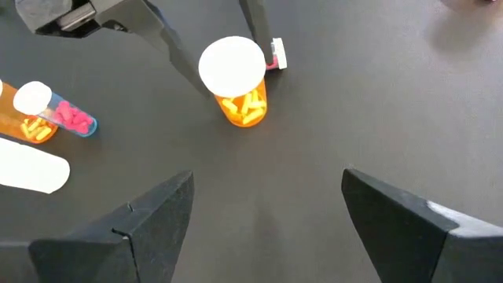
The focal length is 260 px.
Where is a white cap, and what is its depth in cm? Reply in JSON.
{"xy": [233, 65], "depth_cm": 17.1}
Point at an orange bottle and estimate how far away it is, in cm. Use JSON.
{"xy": [25, 126], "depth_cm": 24.4}
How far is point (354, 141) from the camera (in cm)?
20.4
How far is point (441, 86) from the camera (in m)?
0.208
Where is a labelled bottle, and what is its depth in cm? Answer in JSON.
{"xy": [37, 101], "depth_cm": 19.7}
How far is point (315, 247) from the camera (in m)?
0.181
